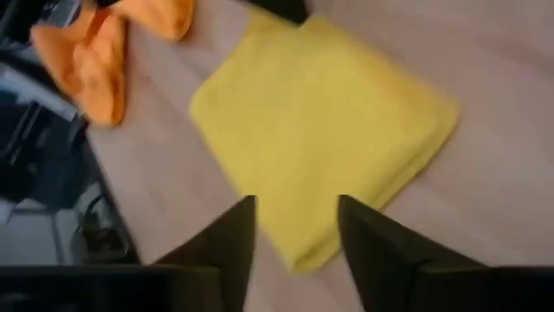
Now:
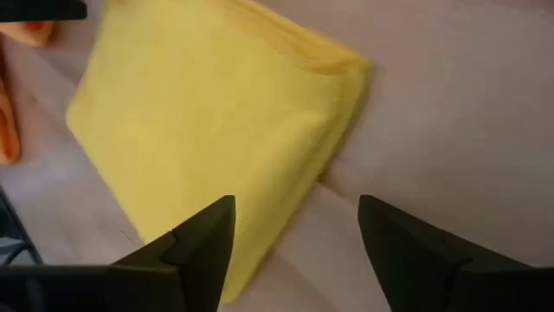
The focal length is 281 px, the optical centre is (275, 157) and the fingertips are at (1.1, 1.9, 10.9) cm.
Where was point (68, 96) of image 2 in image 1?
[192, 89]
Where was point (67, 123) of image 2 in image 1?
[189, 111]
